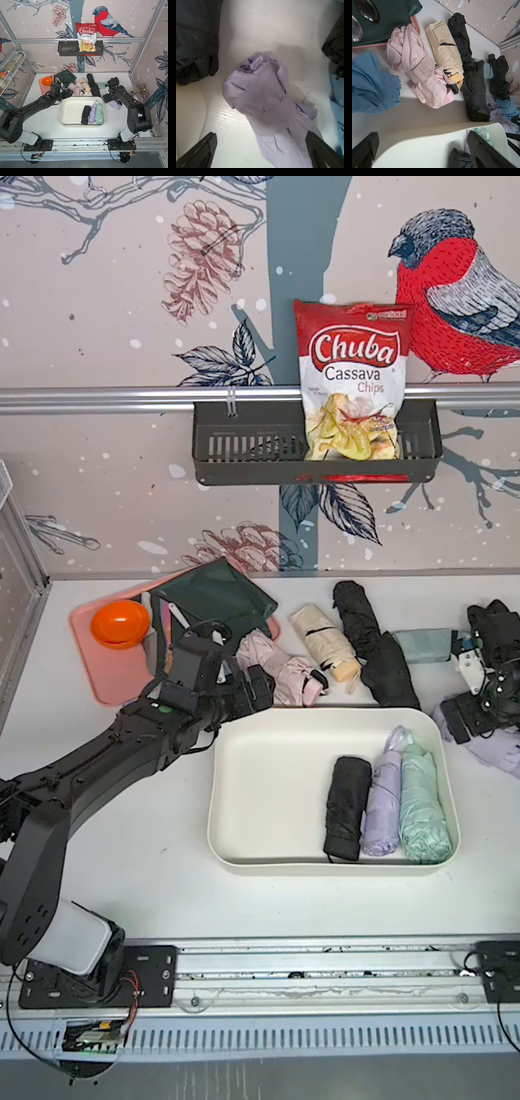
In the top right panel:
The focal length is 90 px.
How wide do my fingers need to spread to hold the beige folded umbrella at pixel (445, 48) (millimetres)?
68 millimetres
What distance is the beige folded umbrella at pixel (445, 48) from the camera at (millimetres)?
Depth: 254 millimetres.
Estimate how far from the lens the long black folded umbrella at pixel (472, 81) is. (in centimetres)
It's roughly 29 centimetres from the lens.
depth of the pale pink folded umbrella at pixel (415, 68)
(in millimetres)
Close to 179 millimetres.
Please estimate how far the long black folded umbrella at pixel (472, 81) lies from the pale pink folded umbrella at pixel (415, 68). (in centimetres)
Looks like 20 centimetres.
